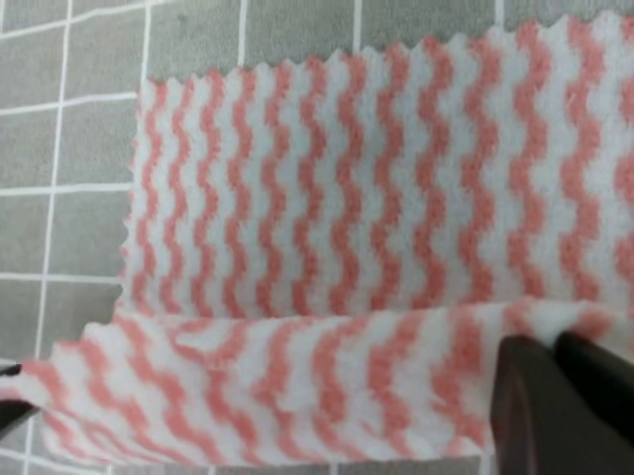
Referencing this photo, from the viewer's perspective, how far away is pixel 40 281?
10.40 inches

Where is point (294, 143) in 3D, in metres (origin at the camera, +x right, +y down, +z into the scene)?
(-0.004, -0.039, 0.212)

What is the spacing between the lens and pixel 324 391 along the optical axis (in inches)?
5.60

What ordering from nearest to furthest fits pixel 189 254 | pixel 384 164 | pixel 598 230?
pixel 598 230 < pixel 384 164 < pixel 189 254

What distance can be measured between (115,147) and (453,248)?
148mm

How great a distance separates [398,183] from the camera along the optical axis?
193 millimetres

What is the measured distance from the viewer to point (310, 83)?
0.695 feet

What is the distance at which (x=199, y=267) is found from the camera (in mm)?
223

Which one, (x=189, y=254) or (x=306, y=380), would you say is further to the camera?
(x=189, y=254)

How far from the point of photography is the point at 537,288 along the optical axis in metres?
0.17

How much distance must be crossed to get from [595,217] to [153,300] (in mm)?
155

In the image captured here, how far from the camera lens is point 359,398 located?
139 mm

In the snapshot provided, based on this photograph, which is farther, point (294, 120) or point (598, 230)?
point (294, 120)

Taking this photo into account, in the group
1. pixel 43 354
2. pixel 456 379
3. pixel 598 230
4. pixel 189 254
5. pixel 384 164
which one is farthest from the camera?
pixel 43 354

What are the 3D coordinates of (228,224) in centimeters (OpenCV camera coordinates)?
(-2.9, -1.1, 22.0)

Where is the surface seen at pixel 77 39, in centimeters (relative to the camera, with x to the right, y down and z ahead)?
(-10.1, -9.6, 26.9)

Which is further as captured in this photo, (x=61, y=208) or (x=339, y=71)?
(x=61, y=208)

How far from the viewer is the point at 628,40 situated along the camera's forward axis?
16.9 cm

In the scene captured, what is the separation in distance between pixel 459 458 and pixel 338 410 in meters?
0.05

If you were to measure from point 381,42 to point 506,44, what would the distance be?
41mm

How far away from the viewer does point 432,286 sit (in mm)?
184

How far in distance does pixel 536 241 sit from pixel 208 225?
4.50 inches

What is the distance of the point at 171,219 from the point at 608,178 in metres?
0.15
